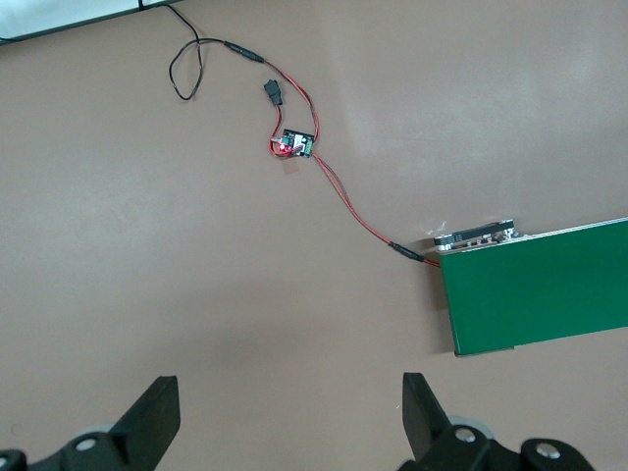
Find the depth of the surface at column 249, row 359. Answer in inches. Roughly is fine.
I'd estimate 25in.
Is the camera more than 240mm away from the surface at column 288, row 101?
Yes
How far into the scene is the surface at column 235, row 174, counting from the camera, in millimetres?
I'd say 612mm.
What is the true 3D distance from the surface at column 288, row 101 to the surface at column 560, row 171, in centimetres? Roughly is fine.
About 43cm, straight-line.
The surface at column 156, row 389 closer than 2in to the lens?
No
